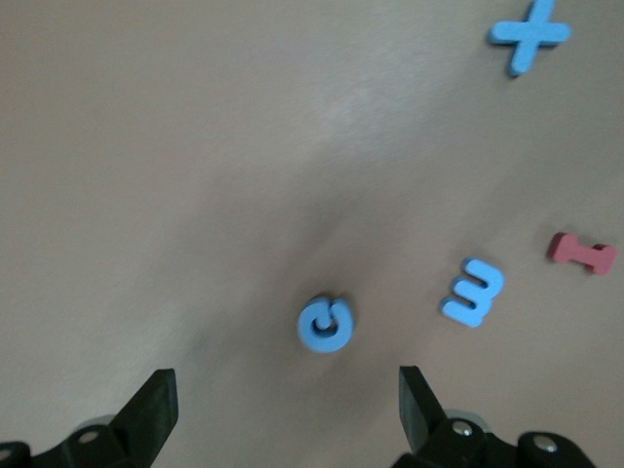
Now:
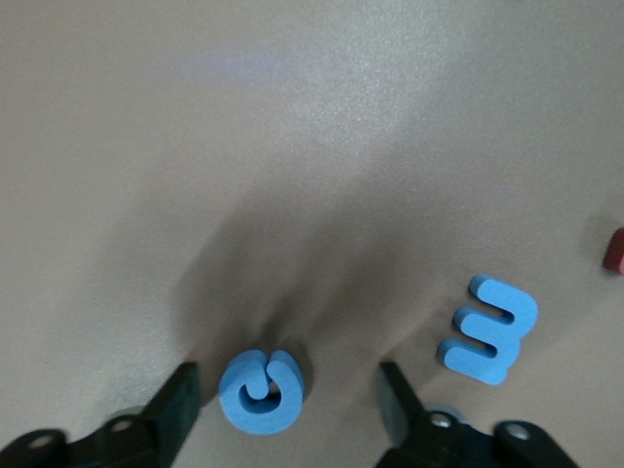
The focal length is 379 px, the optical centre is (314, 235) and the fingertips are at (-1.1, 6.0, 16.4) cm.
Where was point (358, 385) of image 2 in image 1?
[386, 325]
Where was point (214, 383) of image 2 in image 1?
[293, 317]
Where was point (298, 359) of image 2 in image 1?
[350, 304]
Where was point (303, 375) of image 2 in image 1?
[353, 315]
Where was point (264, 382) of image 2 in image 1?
[328, 318]
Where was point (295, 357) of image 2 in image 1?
[349, 303]
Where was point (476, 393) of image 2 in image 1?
[461, 334]
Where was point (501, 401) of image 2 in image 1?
[477, 340]
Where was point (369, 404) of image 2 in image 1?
[394, 337]
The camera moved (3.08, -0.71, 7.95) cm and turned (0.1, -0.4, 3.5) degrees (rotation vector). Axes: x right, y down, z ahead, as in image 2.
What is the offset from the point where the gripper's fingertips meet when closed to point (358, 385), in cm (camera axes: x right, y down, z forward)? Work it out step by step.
Match in image 1: (386, 325)
Lens distortion: small
Corrected for the turn = (386, 325) rotated by (-0.1, 0.4, -3.5) degrees = (394, 321)
Shift in y = 321 - 385 = -64 px
Pixels from centre = 321 - 235 = 86 px
Depth = (focal length * move down - pixels from centre * move ahead) / shift = (379 * (-0.71) - 86 * 7.95) / (-64) = (-269.09 - 683.7) / (-64) = -952.79 / (-64) = 14.9 cm
Right of the camera = (x - centre x) * depth / focal length = (358 - 314) * 14.9 / 379 = 1.7 cm
Down from the camera = (y - centre y) * depth / focal length = (385 - 235) * 14.9 / 379 = 5.9 cm
Offset = (right, down, depth) - fingertips = (1.7, 5.9, 14.9) - (-1.1, 6.0, 16.4) = (2.8, -0.1, -1.5) cm
Is that point where the fingertips would close? maybe
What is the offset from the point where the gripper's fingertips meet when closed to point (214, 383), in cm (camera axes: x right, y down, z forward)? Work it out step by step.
Match in image 1: (293, 317)
Lens distortion: small
Corrected for the turn = (293, 317) rotated by (-0.1, 0.4, -3.5) degrees = (301, 319)
Shift in x = 301 - 214 = 87 px
Pixels from centre = 301 - 314 = -13 px
Depth = (focal length * move right - pixels from centre * move ahead) / shift = (379 * 3.08 - (-13) * 7.95) / 87 = (1167.32 - (-103.35)) / 87 = 1270.67 / 87 = 14.6 cm
Right of the camera = (x - centre x) * depth / focal length = (214 - 314) * 14.6 / 379 = -3.9 cm
Down from the camera = (y - centre y) * depth / focal length = (383 - 235) * 14.6 / 379 = 5.7 cm
Offset = (right, down, depth) - fingertips = (-3.9, 5.7, 14.6) - (-1.1, 6.0, 16.4) = (-2.8, -0.3, -1.8) cm
Is that point where the fingertips would close? maybe
